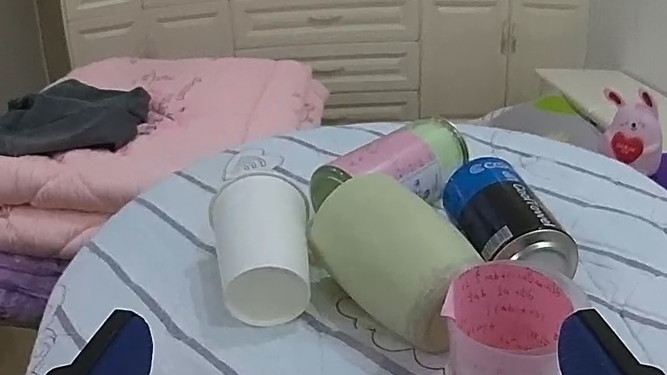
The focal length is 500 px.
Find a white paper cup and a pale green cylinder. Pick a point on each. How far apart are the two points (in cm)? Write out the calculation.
White paper cup: at (260, 254), depth ~ 27.8 cm
Pale green cylinder: at (392, 266), depth ~ 26.2 cm
Difference across the image ~ 7.3 cm
Depth difference = 27.8 - 26.2 = 1.6 cm
Distance = sqrt(difference across the image**2 + depth difference**2) = sqrt(7.3**2 + 1.6**2) = 7.5 cm
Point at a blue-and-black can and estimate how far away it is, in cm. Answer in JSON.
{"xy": [505, 214], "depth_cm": 29.4}
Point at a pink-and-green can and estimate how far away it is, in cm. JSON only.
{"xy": [400, 157], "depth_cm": 37.4}
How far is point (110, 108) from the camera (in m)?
0.987
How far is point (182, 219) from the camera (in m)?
0.407
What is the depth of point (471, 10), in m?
1.956
